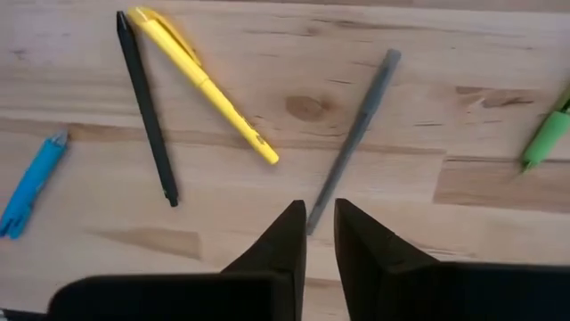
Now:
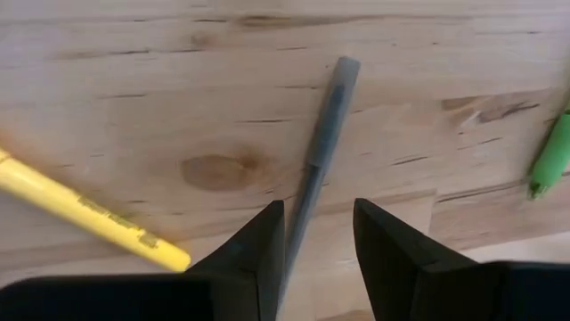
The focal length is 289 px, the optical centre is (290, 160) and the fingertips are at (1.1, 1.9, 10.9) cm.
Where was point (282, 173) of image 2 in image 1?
[343, 116]
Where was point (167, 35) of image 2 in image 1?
[296, 25]
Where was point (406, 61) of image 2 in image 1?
[432, 56]
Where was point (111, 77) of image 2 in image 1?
[263, 44]
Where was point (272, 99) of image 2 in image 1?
[345, 69]
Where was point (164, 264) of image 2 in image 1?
[265, 157]
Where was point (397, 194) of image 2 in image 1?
[416, 148]
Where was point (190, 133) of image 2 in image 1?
[296, 81]
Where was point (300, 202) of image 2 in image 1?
[350, 139]
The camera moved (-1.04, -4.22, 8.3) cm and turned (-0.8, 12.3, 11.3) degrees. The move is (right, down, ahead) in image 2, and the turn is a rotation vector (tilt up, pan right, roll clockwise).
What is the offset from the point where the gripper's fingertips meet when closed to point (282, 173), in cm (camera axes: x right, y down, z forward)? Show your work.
Same point in image 1: (343, 116)
Lens distortion: small
Corrected for the turn = (343, 116) rotated by (0.8, -12.3, -11.3) degrees = (271, 109)
Parallax in y = 109 - 173 = -64 px
Pixels from centre = 109 - 160 = -51 px
Depth = (focal length × move down - pixels from centre × move ahead) / parallax = (289 × (-4.22) - (-51) × 8.3) / (-64) = (-1219.58 - (-423.3)) / (-64) = -796.28 / (-64) = 12.4 cm
Right of the camera = (x - centre x) × depth / focal length = (282 - 290) × 12.4 / 289 = -0.3 cm
Down from the camera = (y - centre y) × depth / focal length = (173 - 160) × 12.4 / 289 = 0.6 cm
Offset = (right, down, depth) - fingertips = (-0.3, 0.6, 12.4) - (1.1, 1.9, 10.9) = (-1.4, -1.3, 1.5) cm
Between the fingers? no
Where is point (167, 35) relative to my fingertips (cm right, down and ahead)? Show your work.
Same point in image 1: (296, 25)
Lens distortion: small
Corrected for the turn = (296, 25) rotated by (0.8, -12.3, -11.3) degrees = (205, 24)
Parallax in x = 205 - 167 = 38 px
Pixels from centre = 205 - 290 = -85 px
Depth = (focal length × move right - pixels from centre × move ahead) / parallax = (289 × (-1.04) - (-85) × 8.3) / 38 = (-300.56 - (-705.5)) / 38 = 404.94 / 38 = 10.7 cm
Right of the camera = (x - centre x) × depth / focal length = (167 - 290) × 10.7 / 289 = -4.6 cm
Down from the camera = (y - centre y) × depth / focal length = (35 - 160) × 10.7 / 289 = -4.6 cm
Offset = (right, down, depth) - fingertips = (-4.6, -4.6, 10.7) - (1.1, 1.9, 10.9) = (-5.7, -6.5, -0.2) cm
Between the fingers? no
